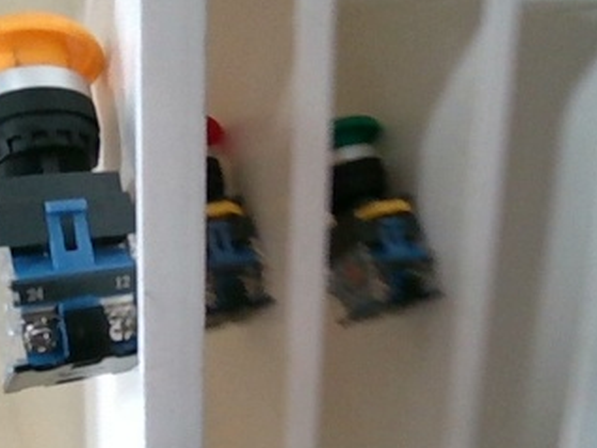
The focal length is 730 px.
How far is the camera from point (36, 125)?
15.4 centimetres

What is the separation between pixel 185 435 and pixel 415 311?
17.0 cm

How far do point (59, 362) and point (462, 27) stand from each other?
0.592ft

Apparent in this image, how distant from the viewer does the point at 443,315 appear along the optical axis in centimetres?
27.6

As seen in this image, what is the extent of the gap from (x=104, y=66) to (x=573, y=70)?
19.2cm

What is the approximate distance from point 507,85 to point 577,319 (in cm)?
10.8

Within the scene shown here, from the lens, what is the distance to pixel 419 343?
0.947ft

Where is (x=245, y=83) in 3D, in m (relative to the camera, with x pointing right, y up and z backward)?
(-0.019, 0.048, -0.255)

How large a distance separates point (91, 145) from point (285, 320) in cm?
10.0

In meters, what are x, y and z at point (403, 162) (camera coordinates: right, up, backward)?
(0.040, 0.023, -0.292)

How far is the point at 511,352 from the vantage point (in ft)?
1.082

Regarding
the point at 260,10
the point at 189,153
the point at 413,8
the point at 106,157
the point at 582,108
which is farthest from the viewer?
the point at 582,108

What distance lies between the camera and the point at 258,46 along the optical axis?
240 millimetres

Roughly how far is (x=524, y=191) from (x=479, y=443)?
0.121 m

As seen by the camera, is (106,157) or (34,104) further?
(106,157)

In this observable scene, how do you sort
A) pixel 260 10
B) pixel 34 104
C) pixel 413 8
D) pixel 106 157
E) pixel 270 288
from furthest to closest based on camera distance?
1. pixel 413 8
2. pixel 270 288
3. pixel 260 10
4. pixel 106 157
5. pixel 34 104

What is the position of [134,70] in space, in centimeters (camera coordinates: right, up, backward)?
(-2.9, 2.7, -12.7)

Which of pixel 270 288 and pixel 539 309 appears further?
pixel 539 309

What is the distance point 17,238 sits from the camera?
14.1 centimetres

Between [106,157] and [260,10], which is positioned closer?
[106,157]

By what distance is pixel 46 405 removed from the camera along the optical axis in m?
0.262

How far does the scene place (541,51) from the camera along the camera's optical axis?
0.974 ft

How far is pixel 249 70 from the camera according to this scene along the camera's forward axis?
250mm
